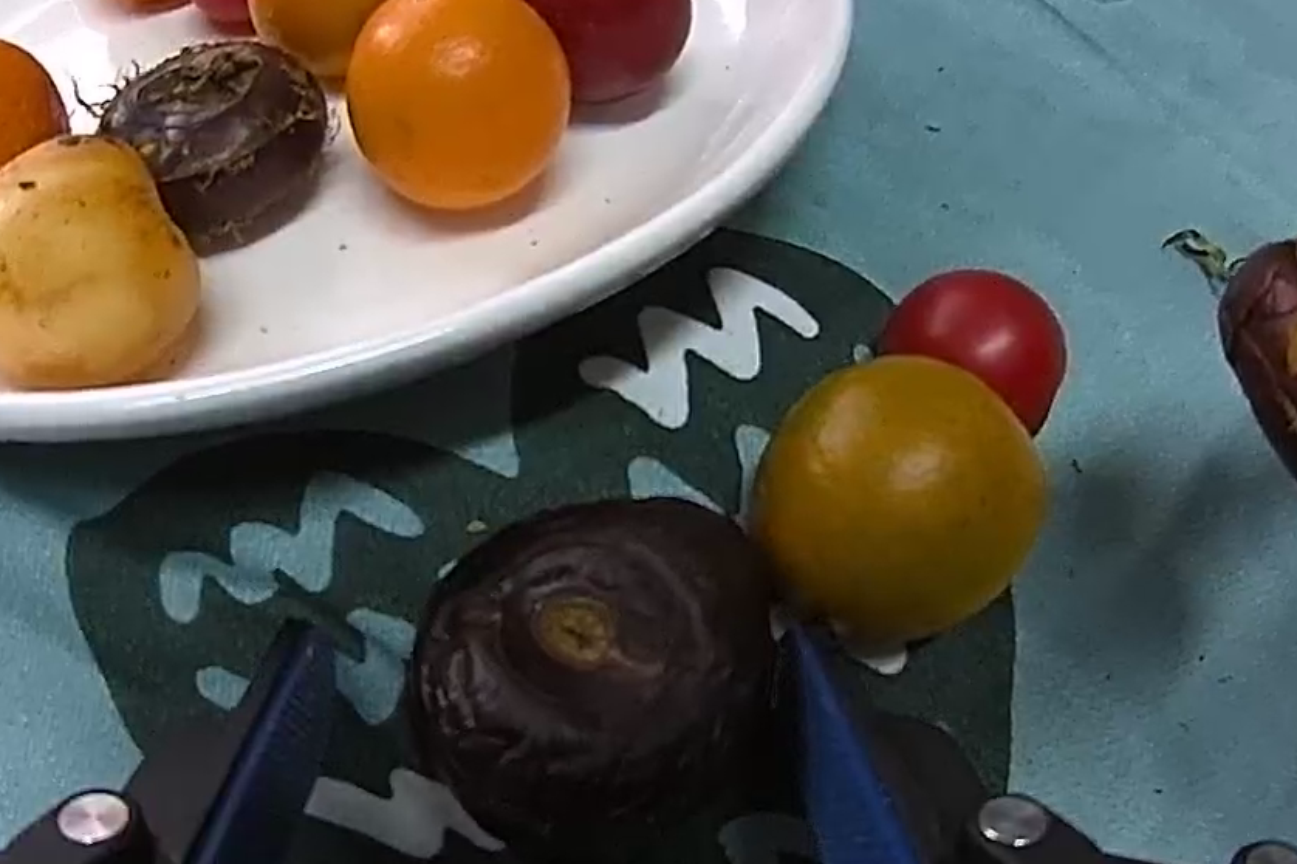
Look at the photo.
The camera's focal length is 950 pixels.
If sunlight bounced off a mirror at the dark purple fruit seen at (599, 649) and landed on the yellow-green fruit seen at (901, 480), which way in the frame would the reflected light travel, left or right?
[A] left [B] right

B

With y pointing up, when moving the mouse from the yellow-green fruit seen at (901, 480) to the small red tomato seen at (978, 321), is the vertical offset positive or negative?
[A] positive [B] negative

A

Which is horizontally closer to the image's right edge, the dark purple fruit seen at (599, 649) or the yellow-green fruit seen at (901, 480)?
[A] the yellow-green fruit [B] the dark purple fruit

A

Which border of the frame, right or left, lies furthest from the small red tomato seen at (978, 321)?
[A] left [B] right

A

